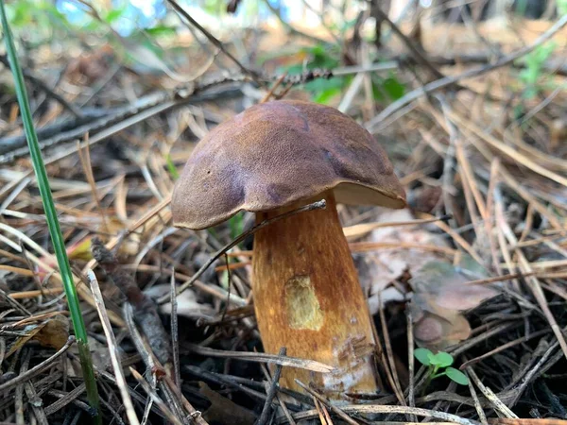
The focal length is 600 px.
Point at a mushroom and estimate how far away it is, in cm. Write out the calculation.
Location: (300, 242)
Endpoints: (263, 106), (342, 395)
Size in pixels = √((342 - 263)² + (395 - 106)²) = 300 px
Physical size ≈ 9.9 cm
Depth = focal length · physical size / size in pixels = 600 · 9.9 / 300 = 19.8 cm
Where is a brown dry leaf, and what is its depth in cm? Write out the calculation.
Location: (393, 259)
Endpoints: (369, 307), (414, 218)
Size in pixels = √((414 - 369)² + (307 - 218)²) = 100 px
Physical size ≈ 4.5 cm
Depth = focal length · physical size / size in pixels = 600 · 4.5 / 100 = 27.0 cm
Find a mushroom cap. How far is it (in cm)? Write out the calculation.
Location: (282, 164)
Endpoints: (180, 178), (384, 153)
Size in pixels = √((384 - 180)² + (178 - 153)²) = 206 px
Physical size ≈ 6.3 cm
Depth = focal length · physical size / size in pixels = 600 · 6.3 / 206 = 18.3 cm
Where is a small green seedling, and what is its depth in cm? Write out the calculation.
Location: (439, 365)
Endpoints: (414, 351), (468, 382)
Size in pixels = √((468 - 414)² + (382 - 351)²) = 62 px
Physical size ≈ 2.1 cm
Depth = focal length · physical size / size in pixels = 600 · 2.1 / 62 = 20.3 cm
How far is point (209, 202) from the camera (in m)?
0.180
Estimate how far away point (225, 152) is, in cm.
18.4
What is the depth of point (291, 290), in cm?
20.5
